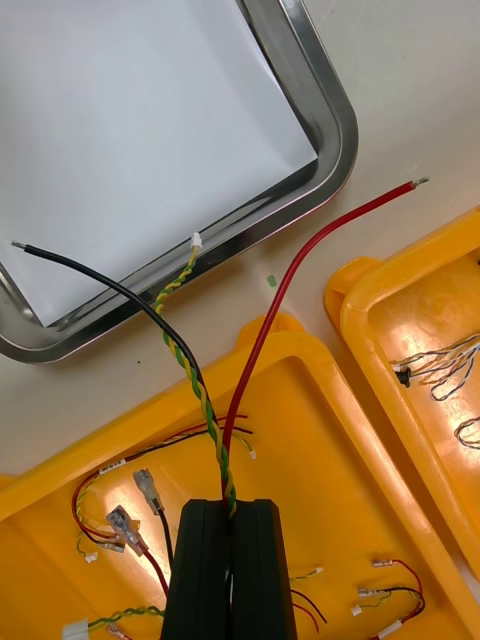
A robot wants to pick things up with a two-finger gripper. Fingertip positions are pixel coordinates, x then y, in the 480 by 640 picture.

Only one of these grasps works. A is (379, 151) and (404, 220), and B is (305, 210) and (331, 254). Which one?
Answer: B

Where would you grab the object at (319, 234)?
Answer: [[301, 195], [334, 268]]

